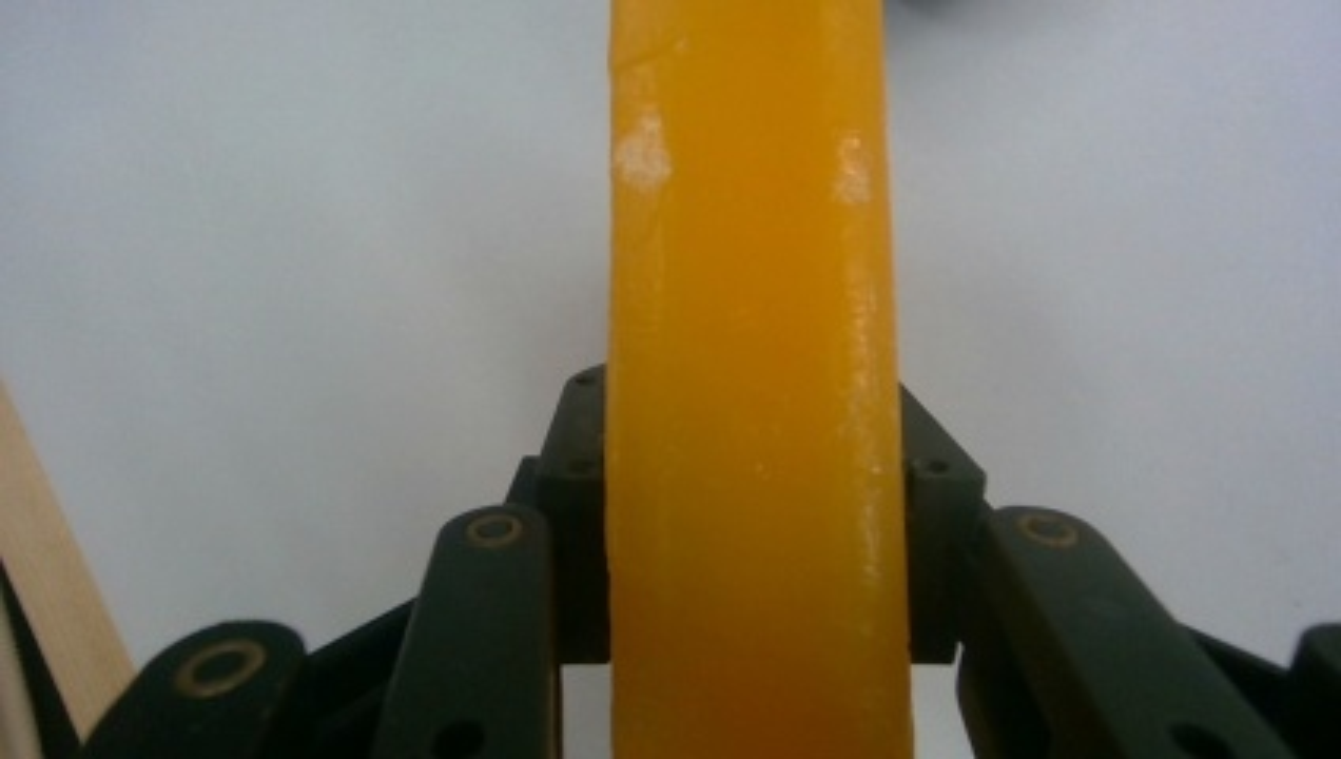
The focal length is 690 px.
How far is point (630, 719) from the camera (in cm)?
7.0
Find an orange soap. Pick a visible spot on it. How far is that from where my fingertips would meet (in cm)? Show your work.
Where the fingertips would meet: pixel (723, 419), depth: about 11.2 cm
Orange soap: pixel (751, 422), depth: about 6.9 cm
Forward = object depth - fingertip depth = 6.9 - 11.2 = -4.3 cm
Right of the fingertips: about -0.1 cm
Down from the fingertips: about -0.2 cm
Distance = sqrt(forward^2 + right^2 + down^2) = sqrt((-4.3)^2 + (-0.1)^2 + (-0.2)^2) = 4.3 cm
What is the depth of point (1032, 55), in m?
0.205
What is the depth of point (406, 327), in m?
0.190
